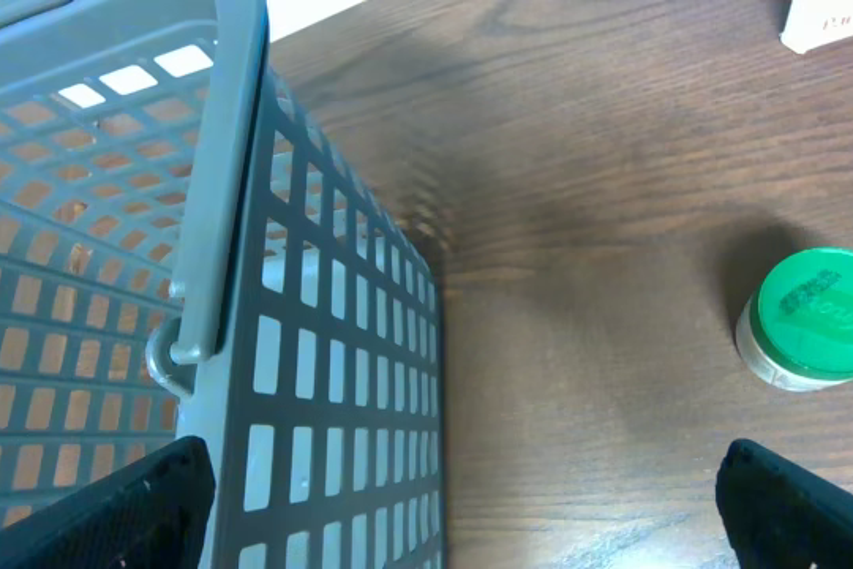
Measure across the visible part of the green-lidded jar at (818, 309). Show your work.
True span ≈ 6.6 cm
Opposite edges: (799, 252), (842, 381)
Apparent span = √((842 − 799)² + (381 − 252)²) = 136 px
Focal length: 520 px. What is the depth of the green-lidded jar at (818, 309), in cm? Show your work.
Depth = focal length × true span ÷ apparent span = 520 × 6.6 ÷ 136 = 25.2 cm
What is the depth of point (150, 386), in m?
0.406
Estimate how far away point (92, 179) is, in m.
0.320
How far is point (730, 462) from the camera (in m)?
0.091
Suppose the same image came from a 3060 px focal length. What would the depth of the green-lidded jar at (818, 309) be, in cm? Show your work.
Depth = focal length × true span ÷ apparent span = 3060 × 6.6 ÷ 136 = 148.5 cm
